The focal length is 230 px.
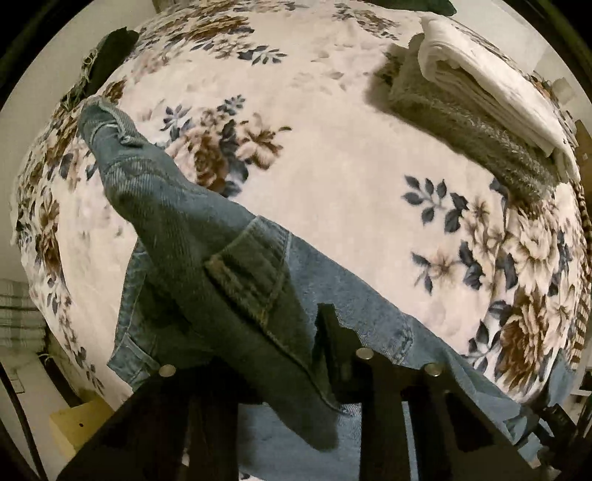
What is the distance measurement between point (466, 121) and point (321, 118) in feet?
0.602

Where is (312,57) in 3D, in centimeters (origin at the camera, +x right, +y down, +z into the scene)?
(2.1, -29.7, 25.5)

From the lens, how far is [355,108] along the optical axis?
235mm

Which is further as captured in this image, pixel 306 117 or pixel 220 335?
pixel 306 117

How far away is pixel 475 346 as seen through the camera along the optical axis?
182mm

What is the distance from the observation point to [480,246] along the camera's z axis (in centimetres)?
20.4

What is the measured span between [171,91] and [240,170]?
0.201 meters

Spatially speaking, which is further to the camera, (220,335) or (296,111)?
(296,111)

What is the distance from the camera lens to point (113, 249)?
0.191m

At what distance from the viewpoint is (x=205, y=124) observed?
23.8 cm

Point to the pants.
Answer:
(207,237)

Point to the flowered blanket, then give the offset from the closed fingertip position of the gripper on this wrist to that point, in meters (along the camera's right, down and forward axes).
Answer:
(333,148), offset (0.038, -0.145, 0.095)

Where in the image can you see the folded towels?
(481, 96)

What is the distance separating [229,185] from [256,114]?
10.2 centimetres

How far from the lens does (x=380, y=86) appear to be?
0.250 metres

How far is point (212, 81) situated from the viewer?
0.243m

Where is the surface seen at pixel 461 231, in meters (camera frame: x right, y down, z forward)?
(0.181, -0.022, 0.207)

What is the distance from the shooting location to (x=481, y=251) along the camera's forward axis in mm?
203

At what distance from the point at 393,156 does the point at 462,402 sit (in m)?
0.241

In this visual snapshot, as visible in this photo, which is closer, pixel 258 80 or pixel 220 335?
pixel 220 335
